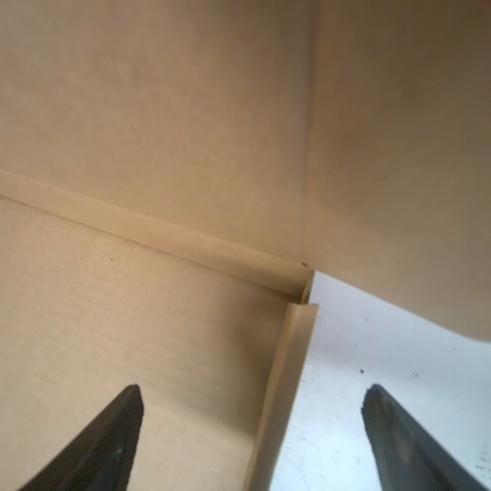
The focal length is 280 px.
The straight-line distance between the gripper tips and the cardboard @ (50, 312) is 7 inches.
